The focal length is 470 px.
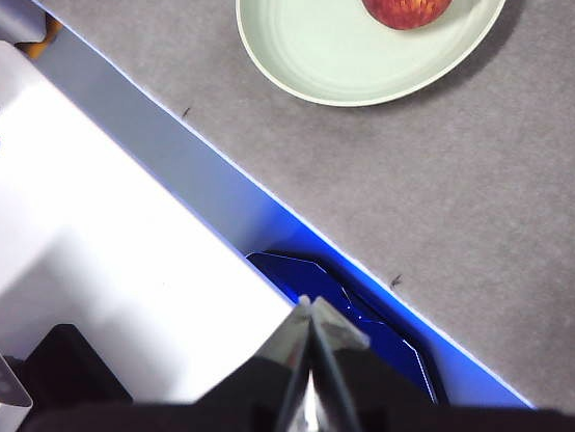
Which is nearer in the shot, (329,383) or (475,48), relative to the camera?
(329,383)

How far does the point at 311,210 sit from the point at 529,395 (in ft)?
0.593

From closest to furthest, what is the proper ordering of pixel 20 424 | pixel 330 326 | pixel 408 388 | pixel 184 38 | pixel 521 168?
pixel 408 388, pixel 330 326, pixel 521 168, pixel 20 424, pixel 184 38

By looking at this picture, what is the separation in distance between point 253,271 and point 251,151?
0.094m

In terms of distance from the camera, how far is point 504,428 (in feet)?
0.177

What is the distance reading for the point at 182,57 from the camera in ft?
1.342

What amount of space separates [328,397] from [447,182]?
244 millimetres

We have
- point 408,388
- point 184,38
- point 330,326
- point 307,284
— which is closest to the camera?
point 408,388

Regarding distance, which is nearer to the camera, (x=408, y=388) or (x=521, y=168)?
(x=408, y=388)

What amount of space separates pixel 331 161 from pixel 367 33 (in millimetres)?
102

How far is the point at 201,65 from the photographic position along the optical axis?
40.0cm

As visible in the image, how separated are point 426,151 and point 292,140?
10.0 centimetres

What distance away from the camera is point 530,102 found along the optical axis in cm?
30.5

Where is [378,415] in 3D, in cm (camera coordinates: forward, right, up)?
(6.5, 1.3, -2.8)

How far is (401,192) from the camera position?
0.321 metres

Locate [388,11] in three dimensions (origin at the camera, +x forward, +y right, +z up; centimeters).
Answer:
(31.1, 6.7, 13.6)

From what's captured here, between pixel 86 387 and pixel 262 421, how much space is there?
1.135 ft

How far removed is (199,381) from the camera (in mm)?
340

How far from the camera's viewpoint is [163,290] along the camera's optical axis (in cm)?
36.5

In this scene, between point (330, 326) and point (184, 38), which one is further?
point (184, 38)

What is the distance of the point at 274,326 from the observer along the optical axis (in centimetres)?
32.9

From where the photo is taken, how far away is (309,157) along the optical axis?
350mm

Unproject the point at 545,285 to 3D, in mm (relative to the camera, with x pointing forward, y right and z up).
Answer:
(278, 157, -42)
